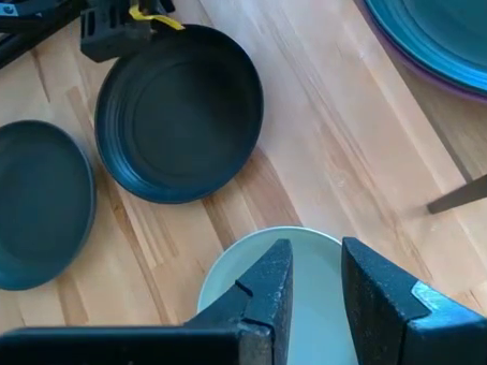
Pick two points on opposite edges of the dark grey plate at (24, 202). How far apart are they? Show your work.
Physical size: about 19.7 cm
Edge pixels: (23, 121), (23, 289)
Size in pixels = 289 - 121 = 168 px
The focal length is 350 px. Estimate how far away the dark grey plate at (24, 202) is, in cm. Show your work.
Distance from the camera = focal length * physical size / size in pixels = 350 * 19.7 / 168 = 41.0 cm
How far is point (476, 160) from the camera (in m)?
0.19
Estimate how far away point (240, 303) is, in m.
0.07
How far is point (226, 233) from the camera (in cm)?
37.3
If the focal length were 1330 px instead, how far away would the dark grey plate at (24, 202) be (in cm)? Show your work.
Distance from the camera = focal length * physical size / size in pixels = 1330 * 19.7 / 168 = 156.0 cm
